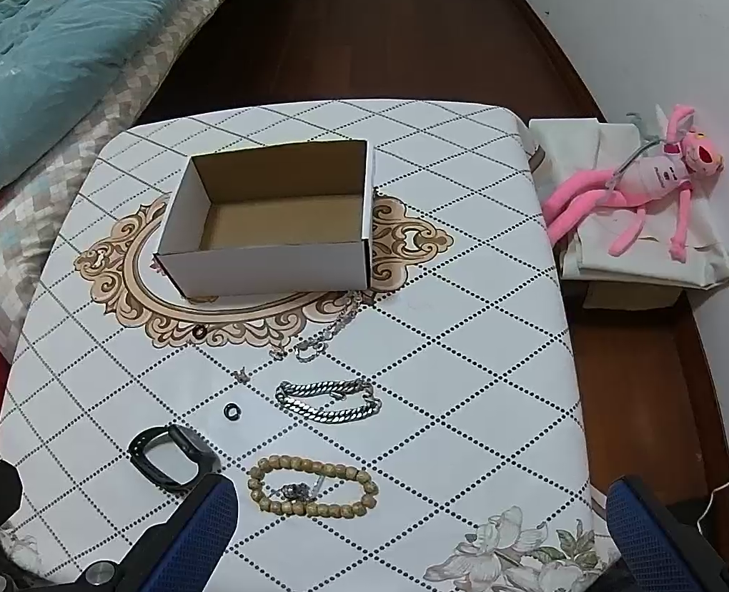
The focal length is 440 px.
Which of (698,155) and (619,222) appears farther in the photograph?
(619,222)

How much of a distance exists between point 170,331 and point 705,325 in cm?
92.3

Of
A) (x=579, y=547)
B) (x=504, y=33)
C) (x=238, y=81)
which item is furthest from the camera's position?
(x=504, y=33)

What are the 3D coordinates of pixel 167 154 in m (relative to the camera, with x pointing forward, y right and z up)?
(0.506, -0.254, 0.186)

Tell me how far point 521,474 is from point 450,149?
35.3 cm

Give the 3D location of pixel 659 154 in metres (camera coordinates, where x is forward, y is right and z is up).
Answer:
(0.698, 0.564, 0.303)

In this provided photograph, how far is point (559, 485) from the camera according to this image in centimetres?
28.9

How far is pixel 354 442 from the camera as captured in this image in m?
0.319

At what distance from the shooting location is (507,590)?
0.253 m

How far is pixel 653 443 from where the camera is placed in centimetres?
69.1

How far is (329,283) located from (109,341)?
0.224 metres

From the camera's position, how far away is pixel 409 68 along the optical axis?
1.342 m

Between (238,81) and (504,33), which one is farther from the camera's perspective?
(504,33)

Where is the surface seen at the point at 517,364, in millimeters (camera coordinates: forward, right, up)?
(343, 125, -55)

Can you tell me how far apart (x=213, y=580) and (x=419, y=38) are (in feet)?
5.612

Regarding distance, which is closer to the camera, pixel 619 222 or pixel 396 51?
pixel 619 222

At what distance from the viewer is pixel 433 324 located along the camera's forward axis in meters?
0.366

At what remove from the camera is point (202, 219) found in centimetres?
42.7

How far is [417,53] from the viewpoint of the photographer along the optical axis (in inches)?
54.98

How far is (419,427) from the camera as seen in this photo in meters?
0.323

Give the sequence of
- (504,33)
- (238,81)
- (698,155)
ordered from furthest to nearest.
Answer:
(504,33) > (238,81) > (698,155)

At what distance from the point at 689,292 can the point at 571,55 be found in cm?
95.2

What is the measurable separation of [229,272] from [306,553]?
0.751 ft
